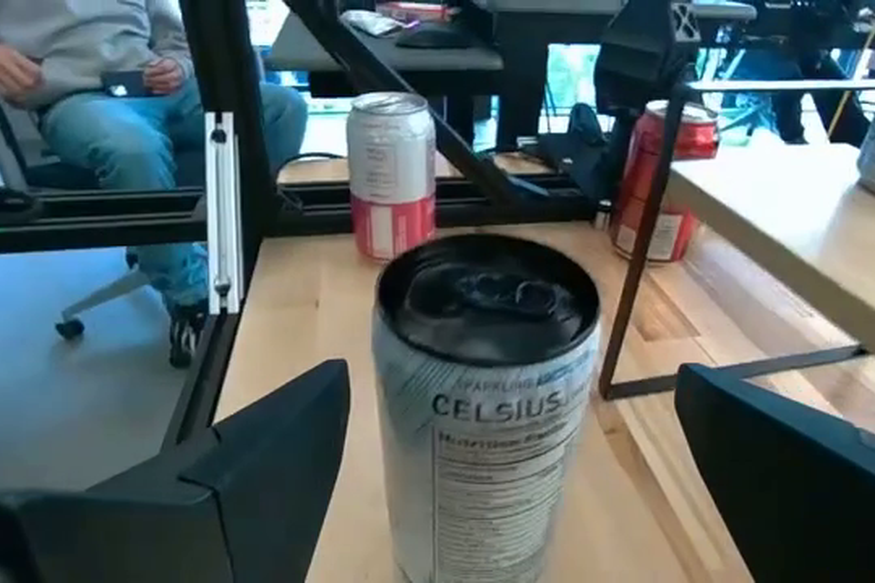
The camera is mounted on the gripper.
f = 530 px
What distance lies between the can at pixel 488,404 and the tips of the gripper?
~15 mm

